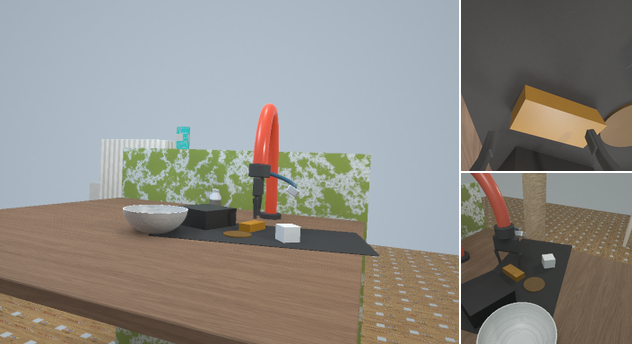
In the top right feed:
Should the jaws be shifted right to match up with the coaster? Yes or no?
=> yes
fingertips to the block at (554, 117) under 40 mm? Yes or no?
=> yes
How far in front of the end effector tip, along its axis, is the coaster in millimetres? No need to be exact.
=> It's 39 mm.
